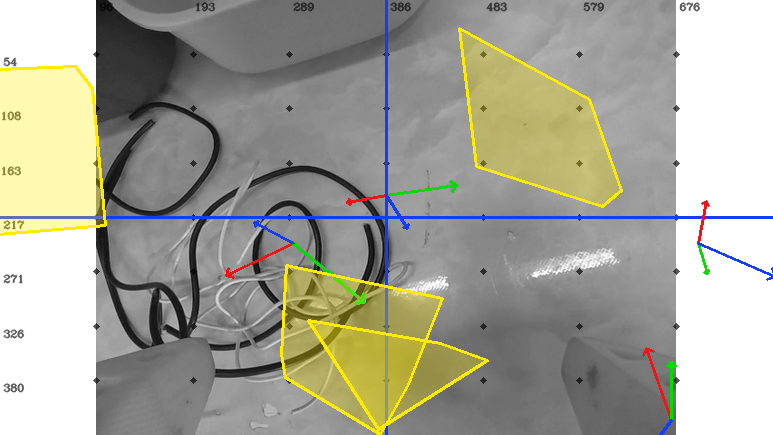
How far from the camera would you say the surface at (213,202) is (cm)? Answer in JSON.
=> {"value_cm": 20.8}
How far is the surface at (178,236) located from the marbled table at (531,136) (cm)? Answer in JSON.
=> {"value_cm": 20.4}
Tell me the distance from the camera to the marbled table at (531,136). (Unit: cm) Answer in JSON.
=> {"value_cm": 17.1}
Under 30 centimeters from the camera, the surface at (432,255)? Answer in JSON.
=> {"value": true}
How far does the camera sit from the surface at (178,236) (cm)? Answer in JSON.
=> {"value_cm": 21.1}
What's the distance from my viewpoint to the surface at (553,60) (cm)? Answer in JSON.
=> {"value_cm": 17.3}
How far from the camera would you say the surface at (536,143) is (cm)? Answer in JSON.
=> {"value_cm": 17.0}
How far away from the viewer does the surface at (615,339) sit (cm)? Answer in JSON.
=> {"value_cm": 15.2}
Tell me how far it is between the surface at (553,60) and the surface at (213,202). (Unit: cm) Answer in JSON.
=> {"value_cm": 19.9}
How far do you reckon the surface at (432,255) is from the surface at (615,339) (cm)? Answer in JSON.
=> {"value_cm": 8.7}
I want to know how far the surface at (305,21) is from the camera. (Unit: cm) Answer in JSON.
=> {"value_cm": 16.2}
